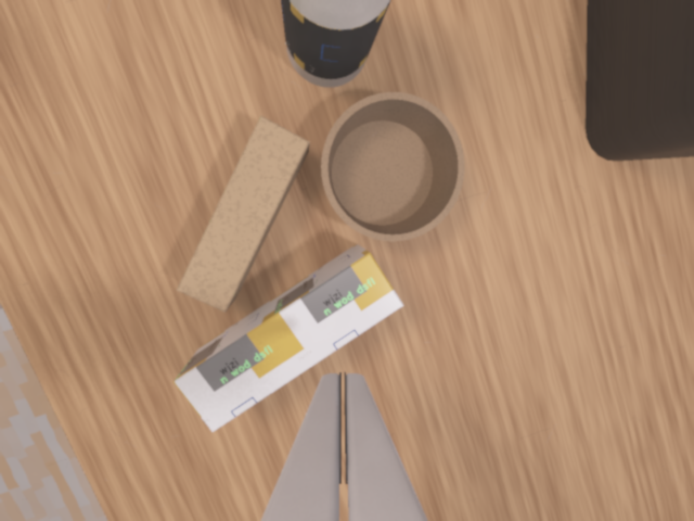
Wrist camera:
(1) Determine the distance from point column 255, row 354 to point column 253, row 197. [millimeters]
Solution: Roughly 79 millimeters
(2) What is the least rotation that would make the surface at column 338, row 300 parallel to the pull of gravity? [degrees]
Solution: Roughly 90 degrees
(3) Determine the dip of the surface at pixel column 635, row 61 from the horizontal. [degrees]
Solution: Roughly 90 degrees
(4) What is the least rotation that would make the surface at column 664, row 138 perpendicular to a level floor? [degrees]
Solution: Roughly 0 degrees
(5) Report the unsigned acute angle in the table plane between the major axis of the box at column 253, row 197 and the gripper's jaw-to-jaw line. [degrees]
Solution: Roughly 62 degrees
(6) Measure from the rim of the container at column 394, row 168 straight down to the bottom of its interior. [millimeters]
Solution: Roughly 31 millimeters
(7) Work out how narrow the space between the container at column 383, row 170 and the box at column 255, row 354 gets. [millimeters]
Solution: Roughly 7 millimeters
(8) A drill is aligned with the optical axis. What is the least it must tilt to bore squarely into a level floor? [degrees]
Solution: Roughly 9 degrees
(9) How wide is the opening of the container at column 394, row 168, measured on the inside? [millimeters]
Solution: Roughly 69 millimeters
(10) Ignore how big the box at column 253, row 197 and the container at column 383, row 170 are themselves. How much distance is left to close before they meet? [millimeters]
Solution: Roughly 8 millimeters
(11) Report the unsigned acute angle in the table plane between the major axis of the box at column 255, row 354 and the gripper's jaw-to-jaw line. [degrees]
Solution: Roughly 32 degrees
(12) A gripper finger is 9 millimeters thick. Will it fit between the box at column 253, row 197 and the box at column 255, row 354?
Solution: Yep
